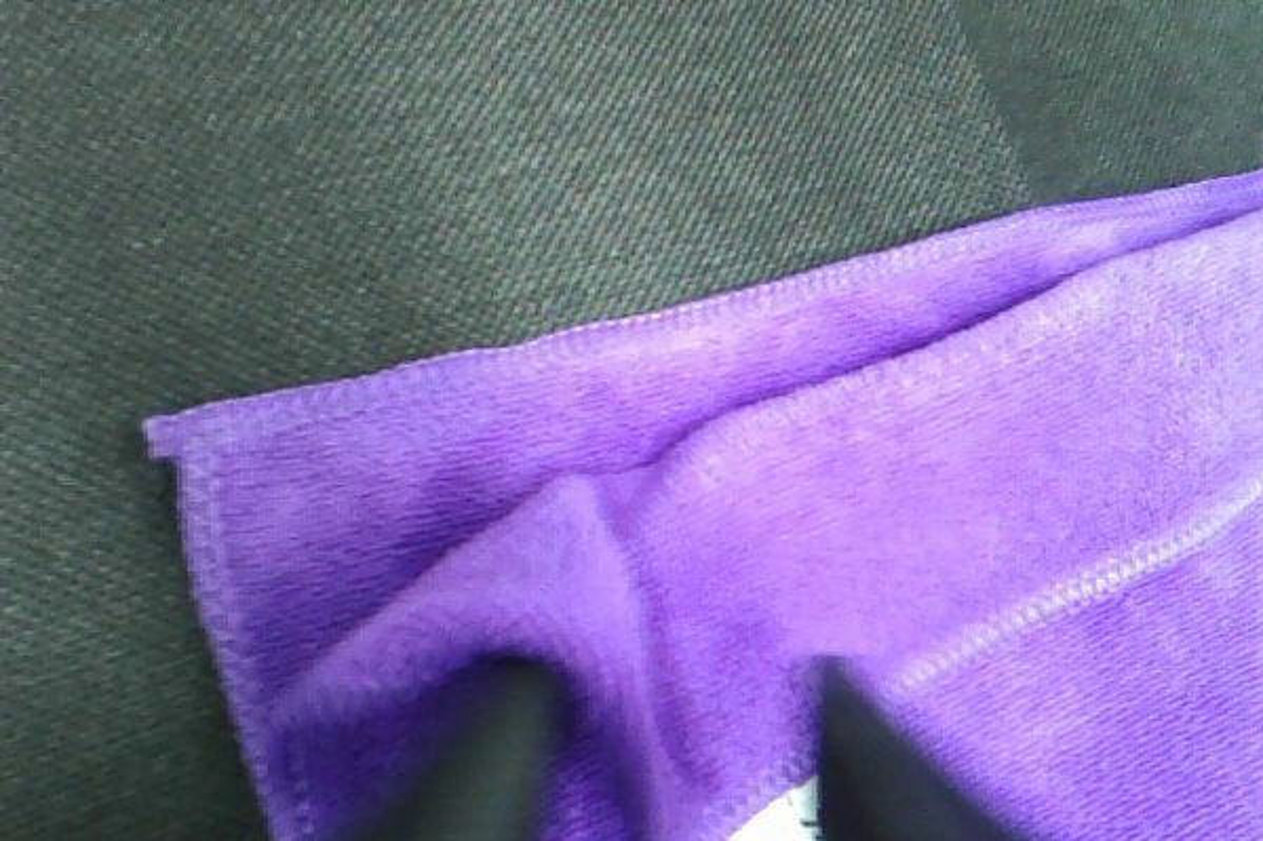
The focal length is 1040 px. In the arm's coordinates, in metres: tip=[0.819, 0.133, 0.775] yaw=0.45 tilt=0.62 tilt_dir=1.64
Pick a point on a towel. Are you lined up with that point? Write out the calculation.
Towel: pixel (1019, 464)
Where the gripper would land if lowered straight down: (592, 717)
Gap right in the image ≈ 0.081 m
Gap up in the image ≈ 0.046 m
Image right, in the arm's axes = (cos(yaw), sin(yaw)) = (cos(0.45), sin(0.45)) = (0.900, 0.435)
Image up, in the arm's axes = (-sin(yaw), cos(yaw)) = (-0.435, 0.900)
Move = gap right · image right + gap up · image up = 0.081 · (0.900, 0.435) + 0.046 · (-0.435, 0.900) = (0.053, 0.077) m
New position = tip + move = (0.819, 0.133) + (0.053, 0.077) = (0.872, 0.210) m
Length of the move = √(0.053² + 0.077²) = 0.093 m
Lined up (within 0.02 m)? 0.093 ≥ 0.02, so no
